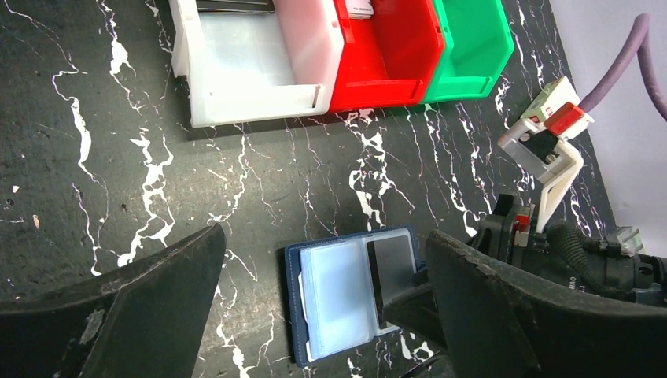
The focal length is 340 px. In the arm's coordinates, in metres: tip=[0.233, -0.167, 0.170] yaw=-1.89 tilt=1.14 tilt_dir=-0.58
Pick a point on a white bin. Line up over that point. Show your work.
White bin: pixel (258, 61)
Spot straight below the gripper: (231, 245)
Error right in the picture ≈ 0.014 m
Error up in the picture ≈ 0.170 m
Picture right, in the arm's axes = (cos(yaw), sin(yaw)) = (cos(-1.89), sin(-1.89)) = (-0.314, -0.949)
Picture up, in the arm's axes = (-sin(yaw), cos(yaw)) = (0.949, -0.314)
Move = error right × picture right + error up × picture up = 0.014 × (-0.314, -0.949) + 0.170 × (0.949, -0.314) = (0.157, -0.067) m
Goal = tip + move = (0.233, -0.167) + (0.157, -0.067) = (0.390, -0.234) m
Distance to move = √(0.157² + (-0.067)²) = 0.171 m
Already lined up (within 0.02 m)? 0.171 ≥ 0.02, so no
